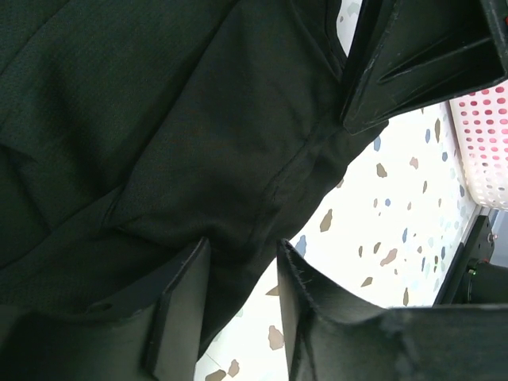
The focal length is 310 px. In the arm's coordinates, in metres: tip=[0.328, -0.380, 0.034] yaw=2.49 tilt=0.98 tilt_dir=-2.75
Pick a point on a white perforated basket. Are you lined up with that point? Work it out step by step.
White perforated basket: at (480, 113)
Where the gripper would land if lowered vertically: (226, 239)
Gap right in the image ~ 0.296 m
Gap up in the image ~ 0.102 m
Image right, in the arm's axes = (cos(yaw), sin(yaw)) = (cos(2.49), sin(2.49)) = (-0.795, 0.606)
Image up, in the arm's axes = (-sin(yaw), cos(yaw)) = (-0.606, -0.795)
Move = gap right * image right + gap up * image up = 0.296 * (-0.795, 0.606) + 0.102 * (-0.606, -0.795) = (-0.297, 0.098) m
New position = tip + move = (0.328, -0.380) + (-0.297, 0.098) = (0.031, -0.282) m
Distance to move = sqrt((-0.297)**2 + 0.098**2) = 0.313 m
Lined up (within 0.02 m)? 0.313 >= 0.02, so no
